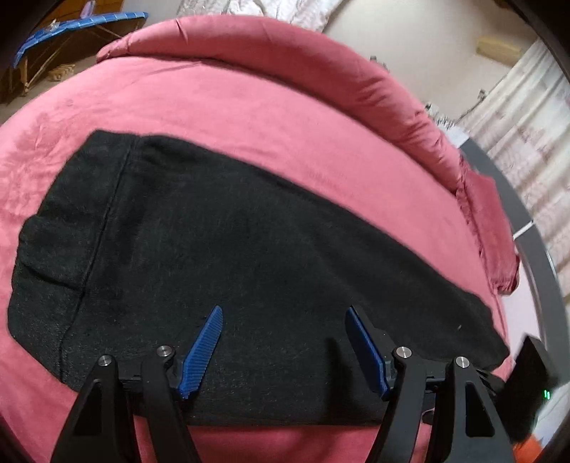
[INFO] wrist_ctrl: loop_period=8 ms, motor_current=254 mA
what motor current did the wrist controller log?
254 mA

Tell me how far into the scene point (440, 244) sits, measured from the camera. Give it in meters. Just the number.
0.462

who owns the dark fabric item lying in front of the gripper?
can't tell from a photo

Point (162, 294) closer than point (313, 129)? Reply YES or NO.
YES.

Compare the depth of point (305, 114) and point (437, 94); which is closer to the camera?
point (305, 114)

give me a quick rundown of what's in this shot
A dark piece of cloth, possibly clothing, lies on a pink padded surface with black gripper fingers with blue pads in front of it and pale curtains behind.

Does the bed seen at (249, 107) appear closer to the camera than point (409, 79) in this picture? Reply YES or NO.
YES.

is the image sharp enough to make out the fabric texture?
Yes, the creases and seam on the dark cloth are clearly visible.

